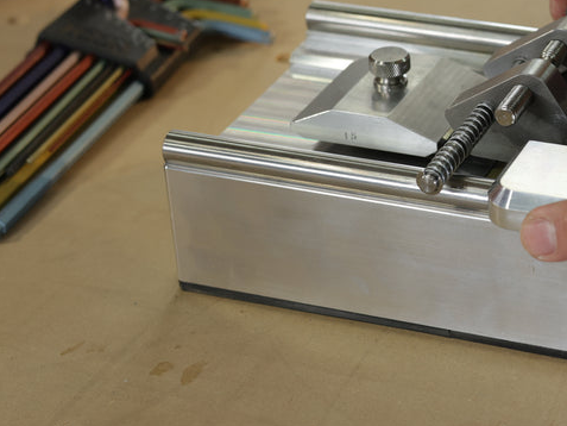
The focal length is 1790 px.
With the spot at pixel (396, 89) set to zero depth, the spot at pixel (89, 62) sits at 13 centimetres.
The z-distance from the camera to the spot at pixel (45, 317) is 75 centimetres.
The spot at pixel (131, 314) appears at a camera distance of 75 centimetres.
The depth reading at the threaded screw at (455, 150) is 69 centimetres.
